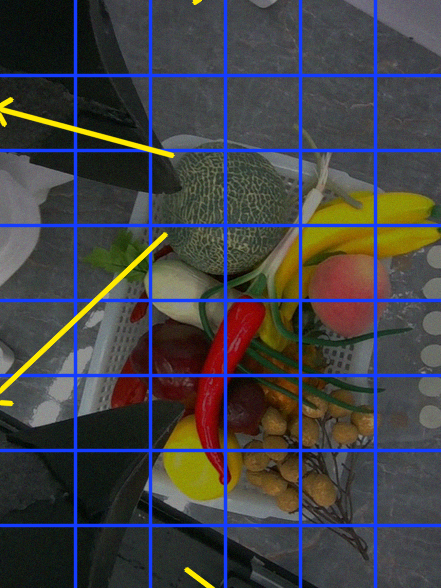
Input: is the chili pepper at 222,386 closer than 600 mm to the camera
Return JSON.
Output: {"estimate": true}
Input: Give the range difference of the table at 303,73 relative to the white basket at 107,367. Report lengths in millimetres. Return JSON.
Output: {"estimate_mm": 125}
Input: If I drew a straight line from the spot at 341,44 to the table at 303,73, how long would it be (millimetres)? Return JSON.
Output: {"estimate_mm": 69}
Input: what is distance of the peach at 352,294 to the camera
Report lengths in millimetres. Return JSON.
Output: {"estimate_mm": 308}
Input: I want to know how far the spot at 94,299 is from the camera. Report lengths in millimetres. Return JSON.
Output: {"estimate_mm": 457}
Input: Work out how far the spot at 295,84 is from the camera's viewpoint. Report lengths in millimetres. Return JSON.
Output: {"estimate_mm": 485}
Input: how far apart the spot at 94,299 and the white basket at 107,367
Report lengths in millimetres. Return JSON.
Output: {"estimate_mm": 127}
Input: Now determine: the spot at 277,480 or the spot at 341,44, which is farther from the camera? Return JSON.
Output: {"estimate": "spot at 341,44"}
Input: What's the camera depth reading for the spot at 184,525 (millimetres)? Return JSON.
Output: {"estimate_mm": 452}
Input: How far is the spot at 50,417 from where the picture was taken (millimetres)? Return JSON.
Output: {"estimate_mm": 448}
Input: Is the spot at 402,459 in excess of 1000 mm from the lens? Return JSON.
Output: {"estimate": false}
